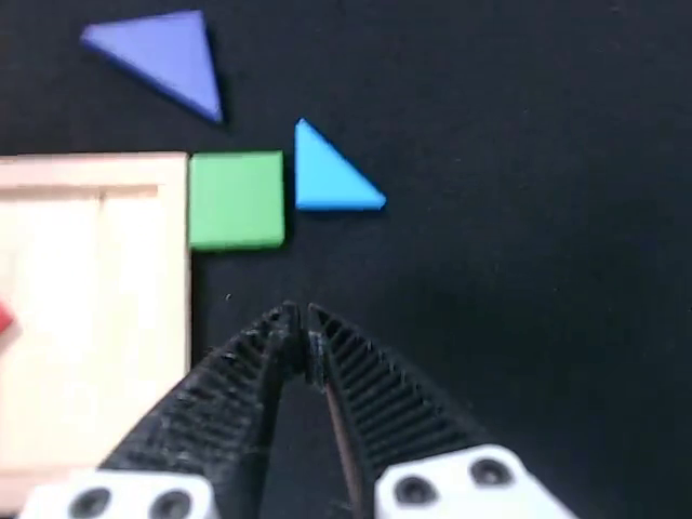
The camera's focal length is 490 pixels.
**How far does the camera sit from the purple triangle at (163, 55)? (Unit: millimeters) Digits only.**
209

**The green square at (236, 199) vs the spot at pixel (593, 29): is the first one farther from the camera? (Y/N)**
N

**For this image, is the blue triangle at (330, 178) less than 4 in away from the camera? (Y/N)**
N

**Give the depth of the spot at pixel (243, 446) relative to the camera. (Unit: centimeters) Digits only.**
8.4

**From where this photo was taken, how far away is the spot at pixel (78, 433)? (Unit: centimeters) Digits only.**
16.7

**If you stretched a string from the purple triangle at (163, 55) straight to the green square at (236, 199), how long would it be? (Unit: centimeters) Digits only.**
7.4

